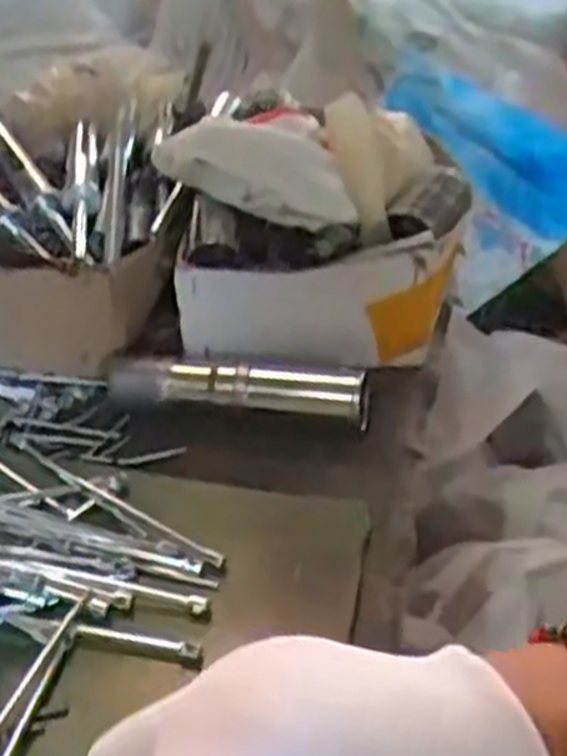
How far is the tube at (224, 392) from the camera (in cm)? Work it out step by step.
Edge pixels: (109, 373), (368, 401)
Actual size: about 12.2 cm
Size in pixels = sqrt((368 - 109)^2 + (401 - 373)^2) = 261 px
Focal length: about 1000 px
Distance = focal length * actual size / size in pixels = 1000 * 12.2 / 261 = 46.7 cm
